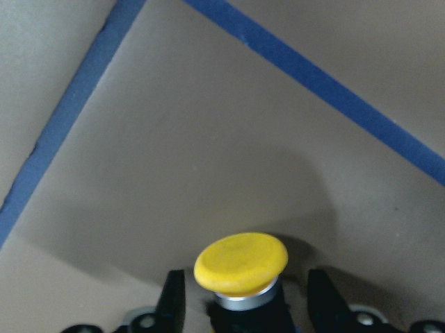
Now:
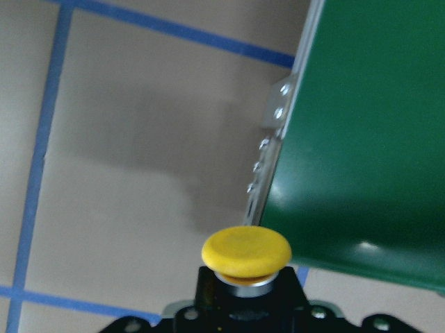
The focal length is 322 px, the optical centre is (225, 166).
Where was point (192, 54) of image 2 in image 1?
out of view
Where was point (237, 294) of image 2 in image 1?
moved
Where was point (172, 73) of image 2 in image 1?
out of view
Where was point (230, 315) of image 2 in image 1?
moved
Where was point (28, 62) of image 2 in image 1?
out of view
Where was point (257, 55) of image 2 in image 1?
out of view
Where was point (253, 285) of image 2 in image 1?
moved
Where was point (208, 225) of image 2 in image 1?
out of view
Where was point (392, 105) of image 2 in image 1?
out of view
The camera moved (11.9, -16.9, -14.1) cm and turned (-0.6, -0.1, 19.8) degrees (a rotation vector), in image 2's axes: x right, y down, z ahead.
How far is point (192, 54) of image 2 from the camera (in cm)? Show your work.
Same point in image 1: out of view, so can't triangulate
Depth by eye: about 25.6 cm
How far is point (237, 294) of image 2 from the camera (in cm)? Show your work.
Same point in image 1: it moved, so can't triangulate
Depth by eye: about 13.6 cm
